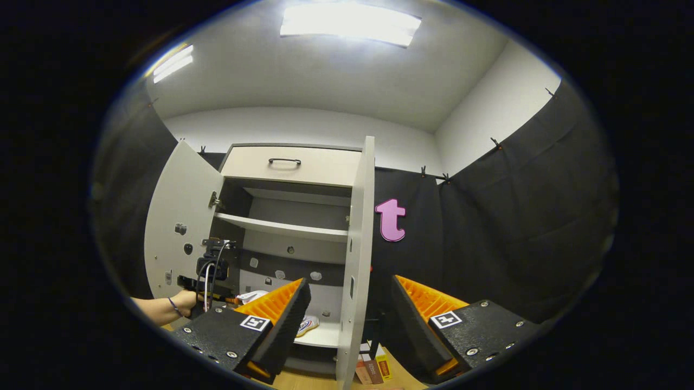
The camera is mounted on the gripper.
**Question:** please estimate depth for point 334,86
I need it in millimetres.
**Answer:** 1534 millimetres from the camera.

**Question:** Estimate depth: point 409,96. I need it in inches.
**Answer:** Maybe 57.8 inches.

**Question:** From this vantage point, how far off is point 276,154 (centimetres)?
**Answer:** About 57.0 centimetres.

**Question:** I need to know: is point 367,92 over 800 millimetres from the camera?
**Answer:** Yes.

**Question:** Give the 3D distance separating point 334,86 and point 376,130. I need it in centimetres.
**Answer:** That's roughly 78.0 centimetres.

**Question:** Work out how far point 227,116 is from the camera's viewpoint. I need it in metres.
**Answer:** Estimated at 1.882 metres.

